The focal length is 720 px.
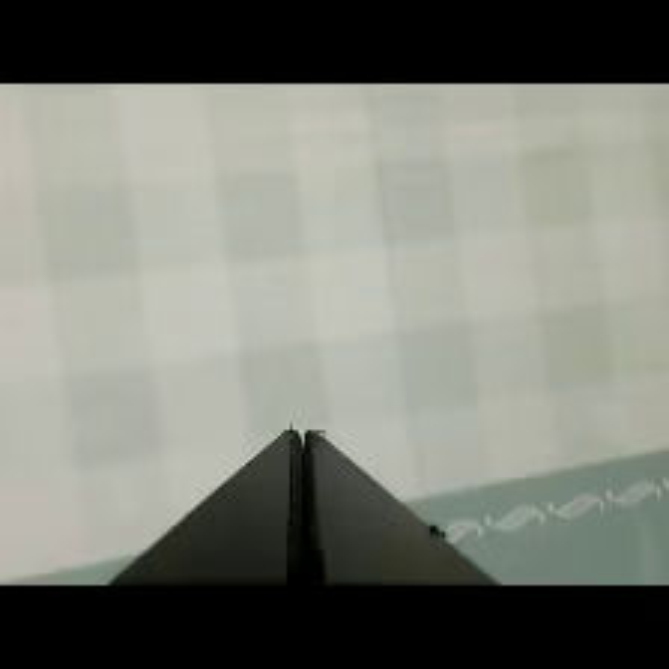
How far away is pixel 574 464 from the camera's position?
36.3cm

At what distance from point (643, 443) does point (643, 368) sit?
39 mm

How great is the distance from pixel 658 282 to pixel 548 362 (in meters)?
0.077

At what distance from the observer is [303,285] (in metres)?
0.331

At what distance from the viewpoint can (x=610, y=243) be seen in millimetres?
369

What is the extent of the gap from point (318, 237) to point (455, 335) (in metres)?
0.082

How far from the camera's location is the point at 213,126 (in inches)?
12.69

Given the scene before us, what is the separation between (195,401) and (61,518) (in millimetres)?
75

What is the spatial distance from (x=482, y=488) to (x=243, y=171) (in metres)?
0.189

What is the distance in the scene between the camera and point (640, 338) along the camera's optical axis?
0.373m

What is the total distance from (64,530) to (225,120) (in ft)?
0.634

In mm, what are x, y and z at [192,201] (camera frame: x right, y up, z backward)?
(-53, 64, -320)

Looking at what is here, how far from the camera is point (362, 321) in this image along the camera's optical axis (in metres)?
0.338

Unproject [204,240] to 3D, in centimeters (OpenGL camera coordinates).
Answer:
(-4.8, 4.7, -32.1)

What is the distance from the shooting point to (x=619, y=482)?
369 mm

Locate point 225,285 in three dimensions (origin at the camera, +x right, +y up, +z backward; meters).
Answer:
(-0.039, 0.027, -0.323)

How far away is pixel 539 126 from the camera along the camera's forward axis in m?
0.359

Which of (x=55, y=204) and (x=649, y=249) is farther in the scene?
(x=649, y=249)

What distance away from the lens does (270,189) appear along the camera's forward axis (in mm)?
328
